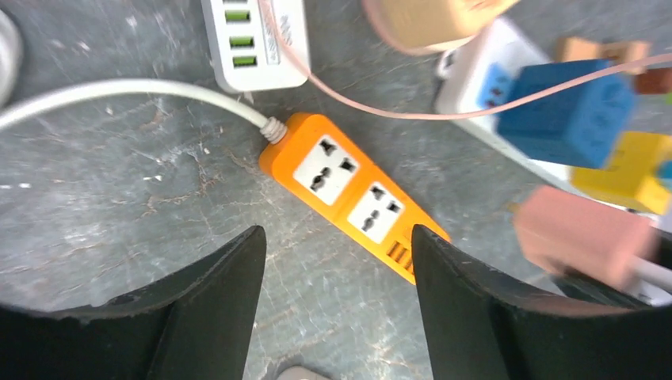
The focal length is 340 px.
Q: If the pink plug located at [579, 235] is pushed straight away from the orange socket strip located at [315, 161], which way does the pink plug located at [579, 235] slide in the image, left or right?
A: Right
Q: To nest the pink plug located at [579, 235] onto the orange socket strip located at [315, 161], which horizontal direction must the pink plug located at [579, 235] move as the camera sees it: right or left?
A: Left
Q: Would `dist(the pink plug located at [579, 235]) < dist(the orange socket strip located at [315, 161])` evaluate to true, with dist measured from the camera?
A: Yes
